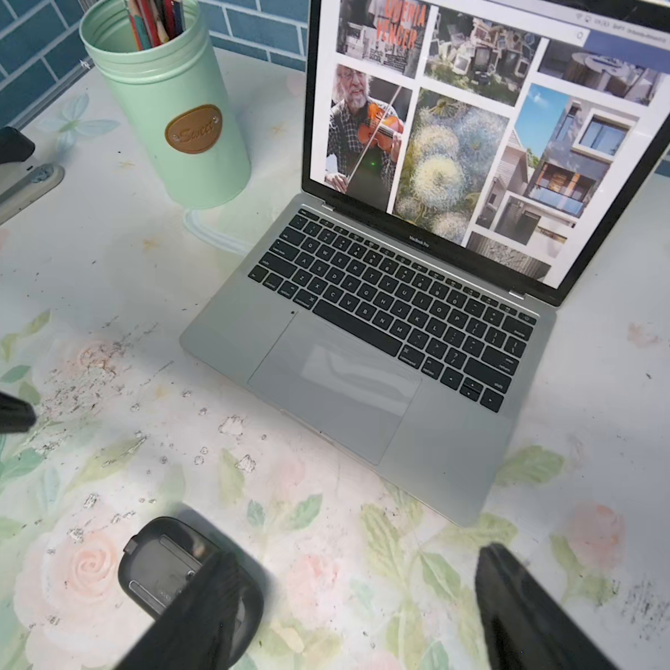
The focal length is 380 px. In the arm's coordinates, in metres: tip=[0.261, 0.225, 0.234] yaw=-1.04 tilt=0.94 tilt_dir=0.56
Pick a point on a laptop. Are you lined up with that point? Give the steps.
Laptop: at (493, 119)
Going straight down, the gripper lands at: (360, 557)
Error right in the image ~ 0.114 m
Error up in the image ~ 0.299 m
Image right, in the arm's axes = (cos(yaw), sin(yaw)) = (cos(-1.04), sin(-1.04)) = (0.506, -0.862)
Image up, in the arm's axes = (-sin(yaw), cos(yaw)) = (0.862, 0.506)
Move = error right * image right + error up * image up = 0.114 * (0.506, -0.862) + 0.299 * (0.862, 0.506) = (0.315, 0.053) m
Goal = tip + move = (0.261, 0.225) + (0.315, 0.053) = (0.576, 0.278) m
Length of the move = sqrt(0.315**2 + 0.053**2) = 0.319 m
Lined up (within 0.02 m)? 0.319 >= 0.02, so no
